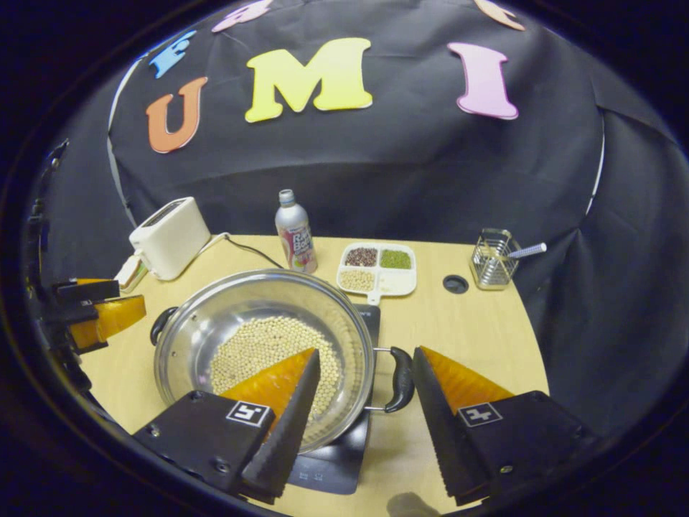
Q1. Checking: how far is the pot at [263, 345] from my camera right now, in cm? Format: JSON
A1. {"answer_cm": 28.2}

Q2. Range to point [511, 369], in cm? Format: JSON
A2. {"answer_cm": 24.9}

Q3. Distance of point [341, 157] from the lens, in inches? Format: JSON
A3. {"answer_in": 21.4}

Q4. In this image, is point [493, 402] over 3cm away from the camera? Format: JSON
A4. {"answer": true}

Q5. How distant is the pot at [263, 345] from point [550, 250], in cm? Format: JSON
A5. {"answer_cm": 88.0}

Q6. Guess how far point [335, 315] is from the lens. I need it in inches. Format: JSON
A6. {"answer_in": 10.3}

